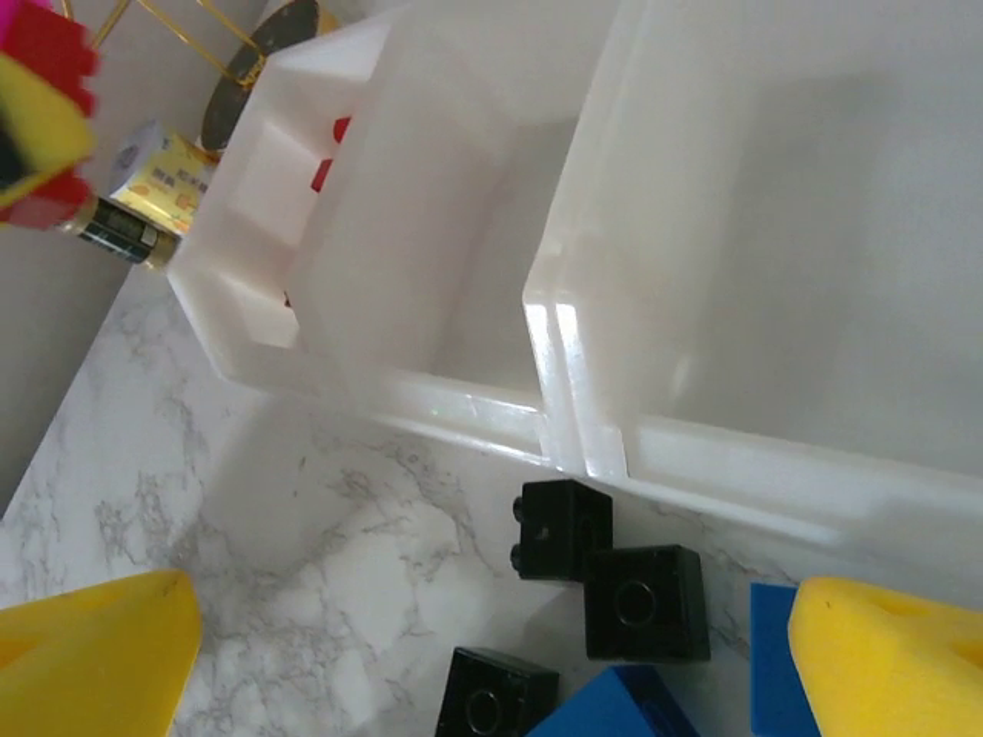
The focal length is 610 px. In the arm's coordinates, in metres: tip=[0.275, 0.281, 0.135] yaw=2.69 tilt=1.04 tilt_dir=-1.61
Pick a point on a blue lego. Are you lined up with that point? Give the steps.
Blue lego: pixel (630, 711)
Going straight down, the gripper lands at: (700, 642)
Error right in the picture ≈ -0.017 m
Error up in the picture ≈ -0.017 m
Picture right, in the arm's axes = (cos(yaw), sin(yaw)) = (cos(2.69), sin(2.69)) = (-0.900, 0.436)
Picture up, in the arm's axes = (-sin(yaw), cos(yaw)) = (-0.436, -0.900)
Move = error right × picture right + error up × picture up = -0.017 × (-0.900, 0.436) + (-0.017) × (-0.436, -0.900) = (0.023, 0.008) m
Target = tip + move = (0.275, 0.281) + (0.023, 0.008) = (0.298, 0.289) m
Distance to move = √(0.023² + 0.008²) = 0.024 m
Lined up (within 0.02 m)? 0.024 ≥ 0.02, so no
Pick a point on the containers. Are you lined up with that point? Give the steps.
Containers: pixel (555, 415)
Going straight down, the gripper lands at: (700, 642)
Error right in the picture ≈ -0.024 m
Error up in the picture ≈ 0.063 m
Picture right, in the arm's axes = (cos(yaw), sin(yaw)) = (cos(2.69), sin(2.69)) = (-0.900, 0.436)
Picture up, in the arm's axes = (-sin(yaw), cos(yaw)) = (-0.436, -0.900)
Move = error right × picture right + error up × picture up = -0.024 × (-0.900, 0.436) + 0.063 × (-0.436, -0.900) = (-0.006, -0.067) m
Target = tip + move = (0.275, 0.281) + (-0.006, -0.067) = (0.269, 0.214) m
Distance to move = √((-0.006)² + (-0.067)²) = 0.067 m
Lined up (within 0.02 m)? 0.067 ≥ 0.02, so no
